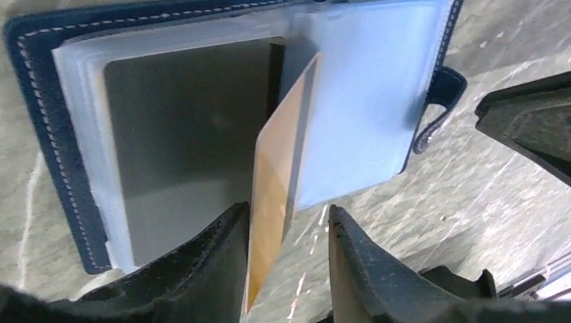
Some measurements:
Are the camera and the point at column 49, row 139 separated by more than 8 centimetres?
yes
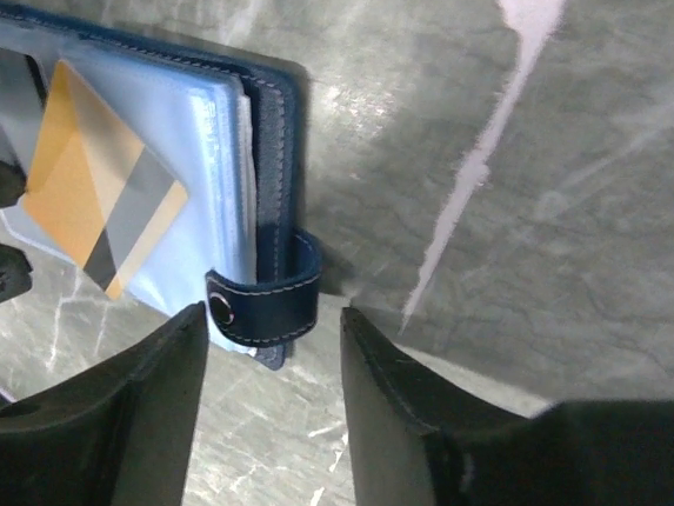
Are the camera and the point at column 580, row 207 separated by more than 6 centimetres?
yes
